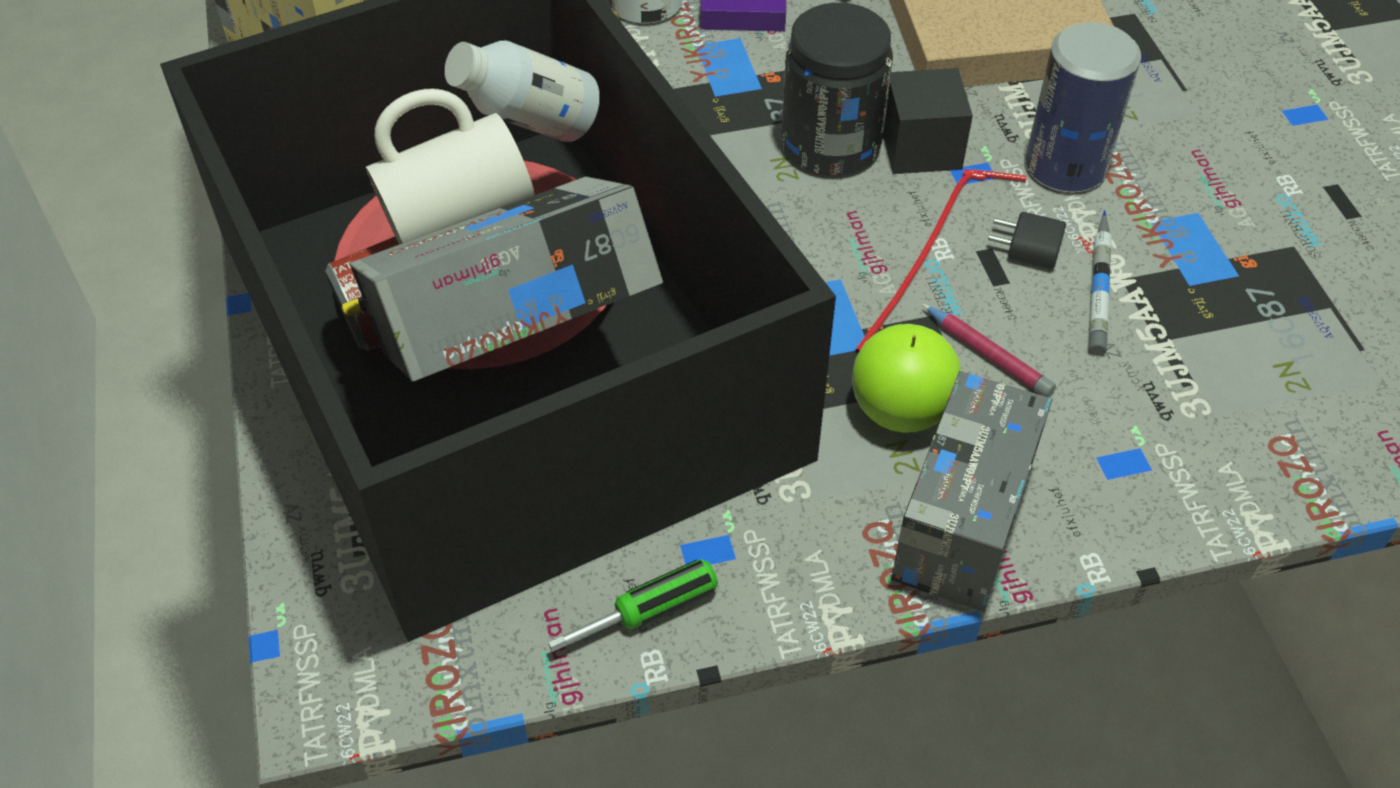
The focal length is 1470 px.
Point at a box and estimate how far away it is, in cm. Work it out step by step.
Position in the image: (970, 490)
Edges: (934, 594), (1002, 384)
Size in pixels = √((1002 − 934)² + (594 − 384)²) = 221 px
Physical size ≈ 14.3 cm
Depth = focal length × physical size / size in pixels = 1470 × 14.3 / 221 = 95.1 cm
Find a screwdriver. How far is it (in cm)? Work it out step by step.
Position in the image: (651, 600)
Edges: (549, 647), (714, 571)
Size in pixels = √((714 − 549)² + (647 − 571)²) = 182 px
Physical size ≈ 11.4 cm
Depth = focal length × physical size / size in pixels = 1470 × 11.4 / 182 = 92.1 cm
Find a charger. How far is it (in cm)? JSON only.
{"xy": [1033, 239], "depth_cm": 111.4}
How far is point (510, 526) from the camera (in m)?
0.889
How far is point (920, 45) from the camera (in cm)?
124.0
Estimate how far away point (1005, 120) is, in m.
1.229
